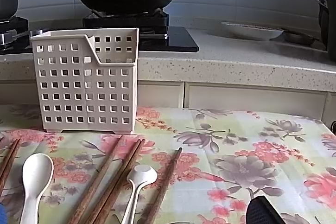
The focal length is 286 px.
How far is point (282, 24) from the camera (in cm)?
92.6
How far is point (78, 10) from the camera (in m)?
1.018
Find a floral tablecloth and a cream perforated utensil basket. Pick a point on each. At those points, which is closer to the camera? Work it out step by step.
Floral tablecloth: at (241, 187), depth ≈ 29.6 cm
Cream perforated utensil basket: at (88, 85), depth ≈ 39.2 cm
Comparison: 29.6 < 39.2
Closer: floral tablecloth
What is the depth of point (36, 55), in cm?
37.7
